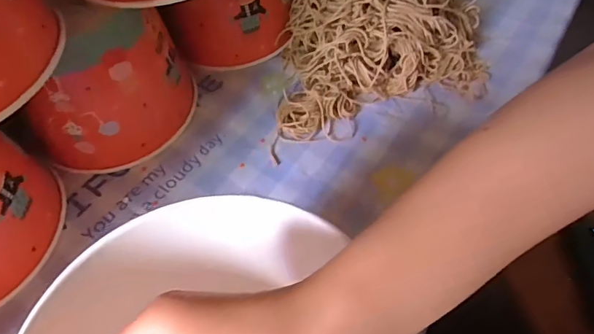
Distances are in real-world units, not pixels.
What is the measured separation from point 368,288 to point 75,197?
317 mm

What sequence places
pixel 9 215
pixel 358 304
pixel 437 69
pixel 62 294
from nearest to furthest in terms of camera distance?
pixel 358 304
pixel 62 294
pixel 9 215
pixel 437 69

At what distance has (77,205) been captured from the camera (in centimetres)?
37.9

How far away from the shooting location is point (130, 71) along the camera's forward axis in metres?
0.35

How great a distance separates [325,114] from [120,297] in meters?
0.25

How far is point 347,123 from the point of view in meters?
0.42

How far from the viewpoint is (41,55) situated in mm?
275

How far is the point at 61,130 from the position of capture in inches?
14.38

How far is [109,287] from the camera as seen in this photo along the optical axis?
0.728 feet

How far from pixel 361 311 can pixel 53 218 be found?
12.07 inches

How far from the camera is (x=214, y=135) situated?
421 mm

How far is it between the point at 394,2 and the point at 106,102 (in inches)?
10.68

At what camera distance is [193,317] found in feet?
0.52

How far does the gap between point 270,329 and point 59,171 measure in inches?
12.80

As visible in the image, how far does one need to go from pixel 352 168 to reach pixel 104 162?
8.56 inches

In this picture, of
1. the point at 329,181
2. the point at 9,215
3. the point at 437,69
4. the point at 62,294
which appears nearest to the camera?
the point at 62,294

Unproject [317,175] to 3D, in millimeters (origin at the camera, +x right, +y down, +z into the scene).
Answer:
(18, 7, 390)

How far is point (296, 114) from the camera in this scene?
41.5 centimetres

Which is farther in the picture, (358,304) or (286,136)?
(286,136)

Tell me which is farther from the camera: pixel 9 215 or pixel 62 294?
pixel 9 215

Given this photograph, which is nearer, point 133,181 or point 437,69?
point 133,181

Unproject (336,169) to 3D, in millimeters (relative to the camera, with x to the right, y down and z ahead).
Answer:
(34, 2, 393)

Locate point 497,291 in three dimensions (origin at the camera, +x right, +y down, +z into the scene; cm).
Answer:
(26.1, 16.1, 59.5)
